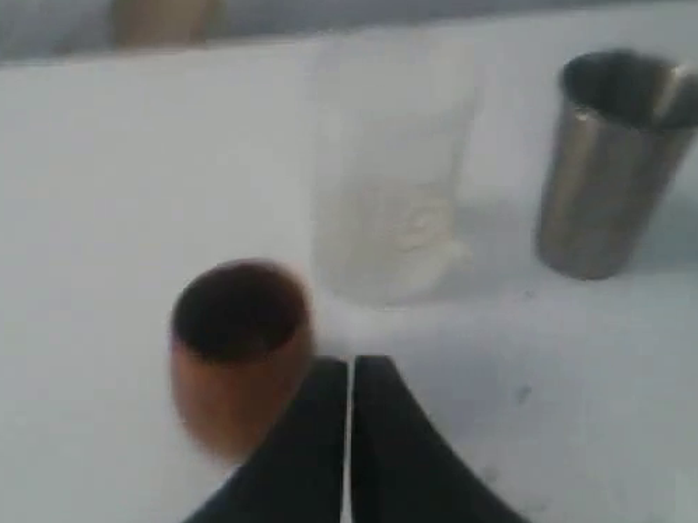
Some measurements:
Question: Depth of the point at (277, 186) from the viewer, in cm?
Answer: 53.4

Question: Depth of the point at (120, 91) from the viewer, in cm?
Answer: 64.3

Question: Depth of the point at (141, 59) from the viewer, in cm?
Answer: 68.7

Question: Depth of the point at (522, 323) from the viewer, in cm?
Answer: 43.6

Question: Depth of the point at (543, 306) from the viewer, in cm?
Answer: 44.6

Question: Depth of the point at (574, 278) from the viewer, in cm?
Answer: 46.1

